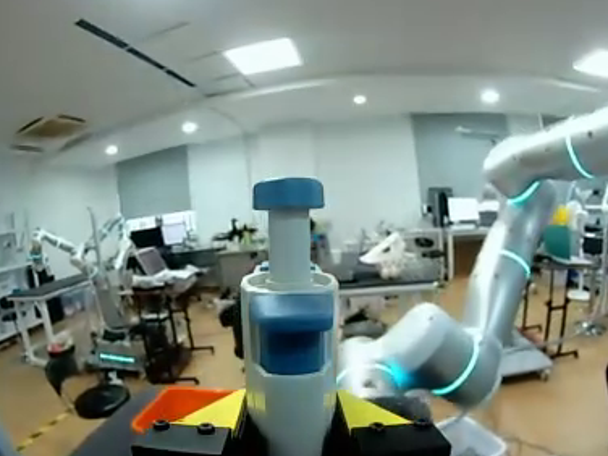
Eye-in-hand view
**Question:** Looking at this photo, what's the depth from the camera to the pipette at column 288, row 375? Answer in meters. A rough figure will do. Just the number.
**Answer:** 0.08

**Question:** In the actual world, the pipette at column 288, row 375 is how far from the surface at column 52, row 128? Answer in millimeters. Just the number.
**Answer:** 4615

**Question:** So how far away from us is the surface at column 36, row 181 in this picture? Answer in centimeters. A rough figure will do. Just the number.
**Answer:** 404

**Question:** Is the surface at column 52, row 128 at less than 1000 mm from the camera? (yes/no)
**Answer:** no

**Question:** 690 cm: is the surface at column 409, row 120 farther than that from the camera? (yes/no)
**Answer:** no

